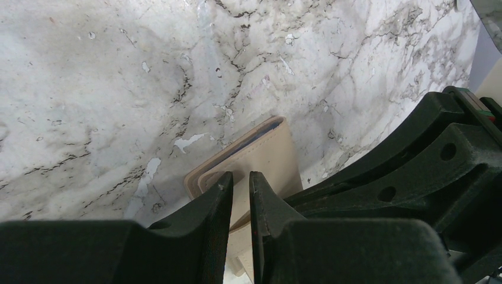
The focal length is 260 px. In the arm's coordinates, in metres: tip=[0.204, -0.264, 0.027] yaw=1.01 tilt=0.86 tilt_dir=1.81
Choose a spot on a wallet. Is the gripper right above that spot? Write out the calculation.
Wallet: at (262, 152)
Spot straight below the gripper: (221, 166)
Offset right in the image ≈ 0.022 m
Offset up in the image ≈ 0.009 m
Image right, in the arm's axes = (cos(yaw), sin(yaw)) = (cos(1.01), sin(1.01)) = (0.532, 0.847)
Image up, in the arm's axes = (-sin(yaw), cos(yaw)) = (-0.847, 0.532)
Move = offset right × image right + offset up × image up = 0.022 × (0.532, 0.847) + 0.009 × (-0.847, 0.532) = (0.004, 0.023) m
Target = tip + move = (0.204, -0.264) + (0.004, 0.023) = (0.208, -0.241) m
Distance to move = √(0.004² + 0.023²) = 0.023 m
Lined up (within 0.02 m)? 0.023 ≥ 0.02, so no
